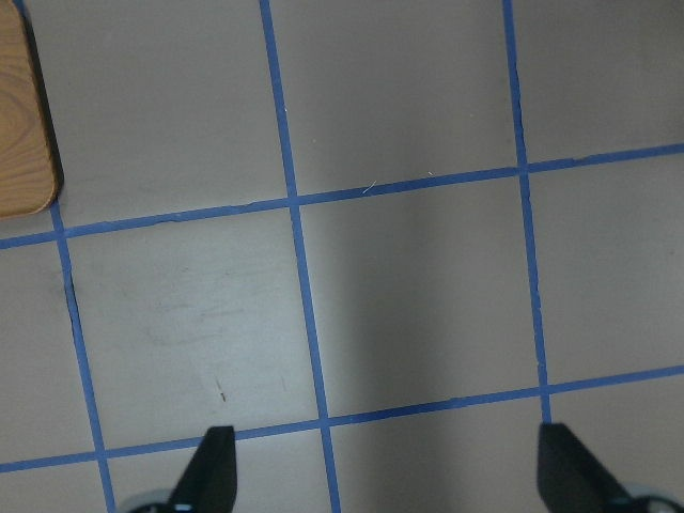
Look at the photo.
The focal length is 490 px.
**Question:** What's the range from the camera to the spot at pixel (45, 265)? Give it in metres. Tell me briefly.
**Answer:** I'd estimate 0.506 m.

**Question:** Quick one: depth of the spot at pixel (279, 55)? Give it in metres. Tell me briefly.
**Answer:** Around 0.495 m.

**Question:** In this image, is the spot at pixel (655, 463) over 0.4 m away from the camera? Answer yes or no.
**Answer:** Yes.

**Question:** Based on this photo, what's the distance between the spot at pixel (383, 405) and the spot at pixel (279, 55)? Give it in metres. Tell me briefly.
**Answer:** Best guess: 0.380 m.

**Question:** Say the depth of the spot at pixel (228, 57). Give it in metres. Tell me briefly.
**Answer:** The spot at pixel (228, 57) sits about 0.494 m away.

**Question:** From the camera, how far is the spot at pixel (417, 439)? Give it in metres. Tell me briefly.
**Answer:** About 0.536 m.

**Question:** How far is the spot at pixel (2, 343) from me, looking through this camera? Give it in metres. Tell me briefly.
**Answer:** I'd estimate 0.512 m.

